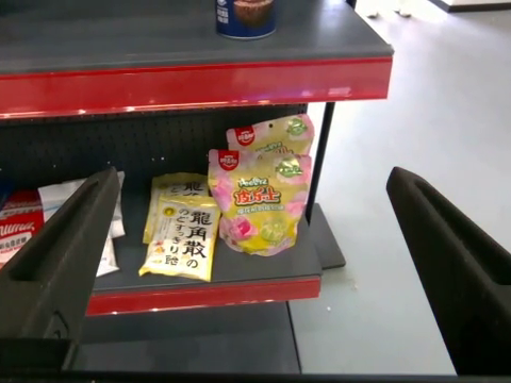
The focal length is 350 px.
right or left: where does the pink-and-green pouch have to go to get to the flat yellow packet? Format: JSON
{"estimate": "left"}

Is the flat yellow packet narrow enough for the fingers, given they open to 8.1cm? Format: JSON
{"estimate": false}

